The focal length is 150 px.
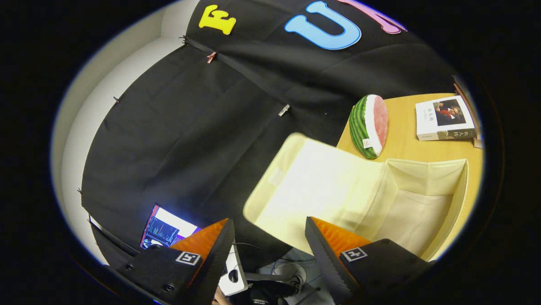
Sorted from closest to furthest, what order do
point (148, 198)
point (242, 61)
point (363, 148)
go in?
point (363, 148) < point (148, 198) < point (242, 61)

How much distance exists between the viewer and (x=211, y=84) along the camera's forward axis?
31.08 inches

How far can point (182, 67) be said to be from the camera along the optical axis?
718 mm

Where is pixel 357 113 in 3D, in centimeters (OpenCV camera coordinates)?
(31.3, -16.6, 45.8)

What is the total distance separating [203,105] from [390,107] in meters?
0.976

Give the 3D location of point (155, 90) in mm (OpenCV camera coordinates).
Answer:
(-732, -475, 658)

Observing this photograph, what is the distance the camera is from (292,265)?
3.157ft

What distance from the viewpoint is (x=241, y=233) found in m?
0.818

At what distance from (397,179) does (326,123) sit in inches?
33.07

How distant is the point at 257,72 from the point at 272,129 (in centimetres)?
44.4

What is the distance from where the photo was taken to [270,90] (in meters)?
0.891

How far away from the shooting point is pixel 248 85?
86.3 cm

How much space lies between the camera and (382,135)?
389 mm

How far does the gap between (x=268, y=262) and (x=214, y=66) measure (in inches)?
71.63

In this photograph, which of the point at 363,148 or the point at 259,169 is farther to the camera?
the point at 259,169

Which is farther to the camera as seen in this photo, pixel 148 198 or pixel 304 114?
pixel 304 114

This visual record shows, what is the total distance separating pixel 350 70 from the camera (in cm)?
53.7
